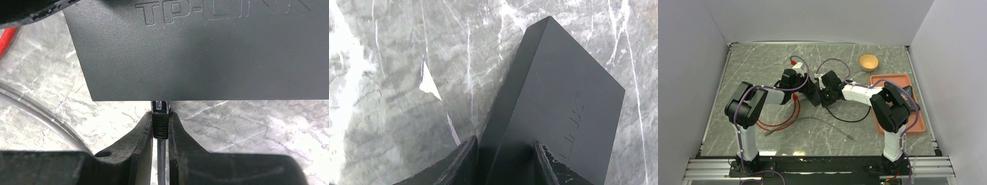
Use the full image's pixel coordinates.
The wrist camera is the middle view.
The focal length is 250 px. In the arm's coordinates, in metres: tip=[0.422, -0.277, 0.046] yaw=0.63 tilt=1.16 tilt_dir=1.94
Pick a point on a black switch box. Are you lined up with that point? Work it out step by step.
Black switch box: at (559, 108)
Where the gripper would land, going straight down: (506, 145)
Gap right in the image ≈ 0.036 m
Gap up in the image ≈ 0.027 m
Image right, in the arm's axes = (cos(yaw), sin(yaw)) = (cos(0.63), sin(0.63)) = (0.808, 0.589)
Image up, in the arm's axes = (-sin(yaw), cos(yaw)) = (-0.589, 0.808)
Move = gap right × image right + gap up × image up = 0.036 × (0.808, 0.589) + 0.027 × (-0.589, 0.808) = (0.013, 0.043) m
New position = tip + move = (0.422, -0.277) + (0.013, 0.043) = (0.435, -0.234) m
Distance to move = √(0.013² + 0.043²) = 0.045 m
Lined up (within 0.02 m)? 0.045 ≥ 0.02, so no
